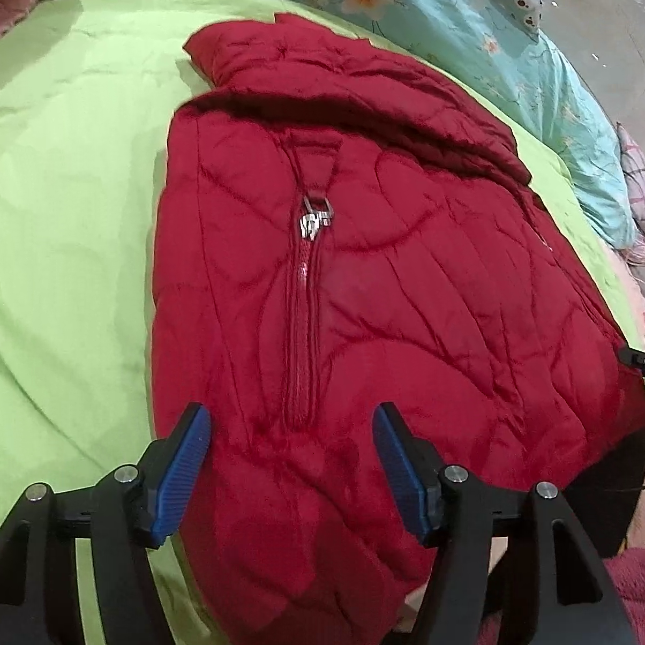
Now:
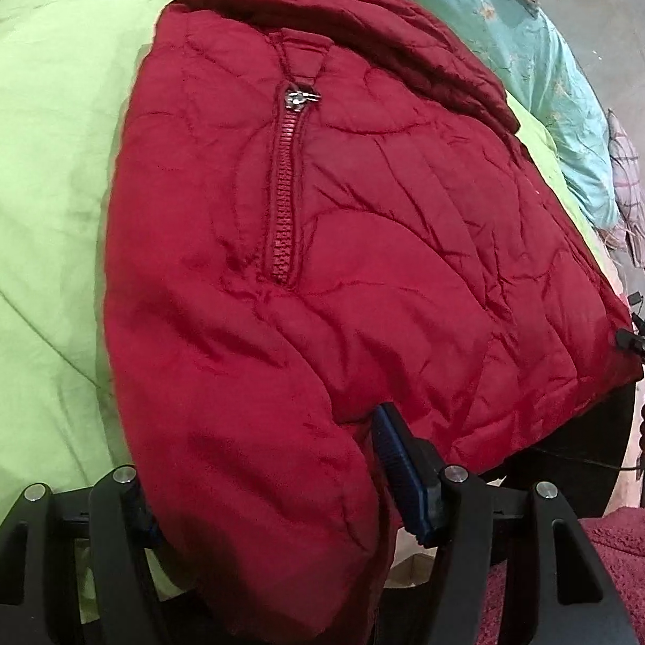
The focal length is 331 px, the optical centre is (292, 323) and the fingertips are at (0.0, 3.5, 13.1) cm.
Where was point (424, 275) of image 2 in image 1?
[430, 391]
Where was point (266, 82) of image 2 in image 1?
[280, 207]
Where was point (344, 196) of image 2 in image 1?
[356, 330]
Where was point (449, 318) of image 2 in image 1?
[451, 429]
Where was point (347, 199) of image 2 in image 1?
[360, 331]
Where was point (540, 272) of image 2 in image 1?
[550, 345]
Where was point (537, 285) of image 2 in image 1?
[546, 359]
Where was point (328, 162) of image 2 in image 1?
[342, 294]
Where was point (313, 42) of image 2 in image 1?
[323, 143]
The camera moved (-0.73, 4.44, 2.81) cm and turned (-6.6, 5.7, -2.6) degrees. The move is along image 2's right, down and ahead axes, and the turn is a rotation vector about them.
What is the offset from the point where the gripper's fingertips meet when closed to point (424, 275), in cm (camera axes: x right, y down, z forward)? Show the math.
Match in image 1: (430, 391)
Lens distortion: too large to triangulate
Estimated depth ≈ 15.2 cm
Right of the camera ≈ 6.5 cm
Down from the camera ≈ -2.3 cm
From the fingertips = (right, down, depth) − fingertips = (6.5, -2.3, 15.2) − (0.0, 3.5, 13.1) = (6.5, -5.8, 2.1) cm
If I closed now, would that point be between the fingertips? no
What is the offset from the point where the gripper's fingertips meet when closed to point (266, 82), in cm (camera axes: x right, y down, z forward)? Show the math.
Match in image 1: (280, 207)
Lens distortion: too large to triangulate
Estimated depth ≈ 14.3 cm
Right of the camera ≈ -1.4 cm
Down from the camera ≈ -12.9 cm
From the fingertips = (right, down, depth) − fingertips = (-1.4, -12.9, 14.3) − (0.0, 3.5, 13.1) = (-1.4, -16.4, 1.2) cm
If I closed now, would that point be between the fingertips? no
